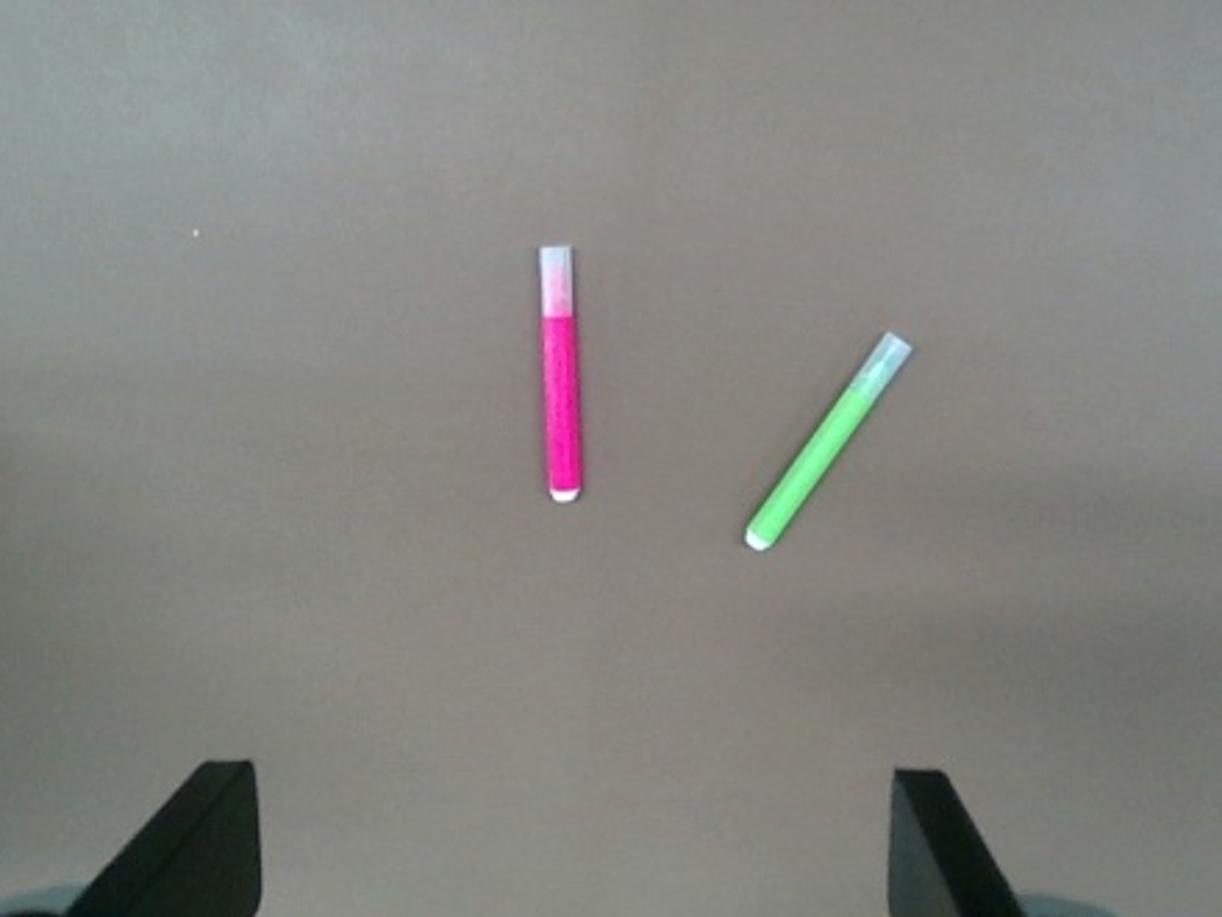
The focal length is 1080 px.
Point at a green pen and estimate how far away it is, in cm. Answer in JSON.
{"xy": [876, 373], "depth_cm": 55.1}
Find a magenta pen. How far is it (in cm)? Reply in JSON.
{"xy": [554, 259], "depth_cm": 54.9}
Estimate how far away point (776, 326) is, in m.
0.56
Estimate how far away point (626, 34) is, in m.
0.53
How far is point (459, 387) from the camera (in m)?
0.57
